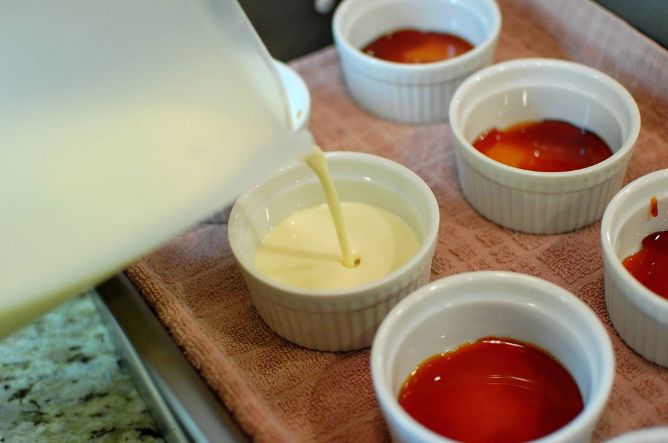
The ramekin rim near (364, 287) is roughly 0.08m across.
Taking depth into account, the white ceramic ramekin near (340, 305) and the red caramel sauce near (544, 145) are 0.15m apart.
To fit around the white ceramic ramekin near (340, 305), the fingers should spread 0.09m.
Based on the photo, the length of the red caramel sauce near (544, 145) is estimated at 0.07m.
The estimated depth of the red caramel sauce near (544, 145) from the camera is 0.56m.
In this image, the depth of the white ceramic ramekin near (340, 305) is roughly 0.47m.
